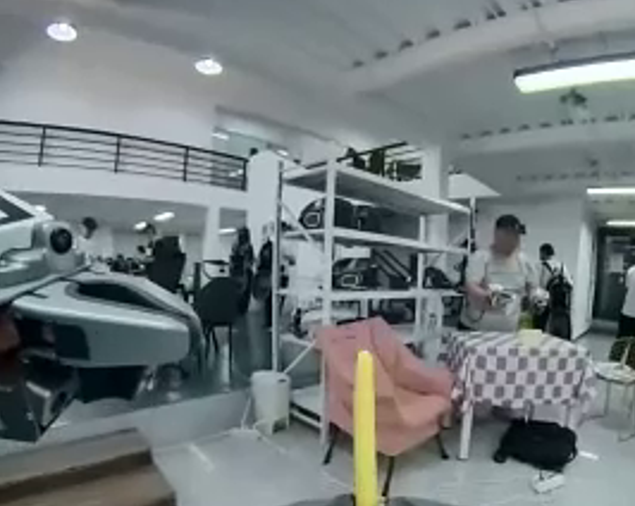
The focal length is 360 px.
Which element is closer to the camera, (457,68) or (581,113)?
(457,68)

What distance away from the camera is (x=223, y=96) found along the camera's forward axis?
34.858 feet

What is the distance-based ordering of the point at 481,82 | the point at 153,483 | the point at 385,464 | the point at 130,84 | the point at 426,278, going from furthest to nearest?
1. the point at 130,84
2. the point at 426,278
3. the point at 481,82
4. the point at 385,464
5. the point at 153,483

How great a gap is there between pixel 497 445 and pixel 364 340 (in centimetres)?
143.6

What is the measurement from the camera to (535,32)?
91.20 inches

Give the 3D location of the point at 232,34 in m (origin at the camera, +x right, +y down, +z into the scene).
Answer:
(-0.748, -1.883, 2.975)

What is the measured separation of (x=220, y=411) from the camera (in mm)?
2816

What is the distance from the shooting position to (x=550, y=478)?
71.48 inches

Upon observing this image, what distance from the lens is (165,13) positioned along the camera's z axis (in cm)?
260.6

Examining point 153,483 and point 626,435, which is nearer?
point 153,483

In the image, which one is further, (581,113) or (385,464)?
(581,113)

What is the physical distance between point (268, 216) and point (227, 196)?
5.258 feet

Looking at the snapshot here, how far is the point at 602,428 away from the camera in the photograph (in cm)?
256.0

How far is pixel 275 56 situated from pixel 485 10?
1846 millimetres

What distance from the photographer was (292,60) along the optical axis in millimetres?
3406

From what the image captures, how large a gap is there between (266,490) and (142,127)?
993.6cm

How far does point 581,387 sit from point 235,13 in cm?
398.2

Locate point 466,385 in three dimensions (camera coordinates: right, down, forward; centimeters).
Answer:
(101.8, 89.3, 221.8)

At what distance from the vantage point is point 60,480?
64.88 inches

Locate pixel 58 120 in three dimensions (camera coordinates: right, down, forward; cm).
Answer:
(-626.5, -337.1, 796.5)

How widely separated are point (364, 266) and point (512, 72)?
2470 mm

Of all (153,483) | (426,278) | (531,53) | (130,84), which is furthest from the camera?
(130,84)

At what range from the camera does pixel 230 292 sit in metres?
3.695
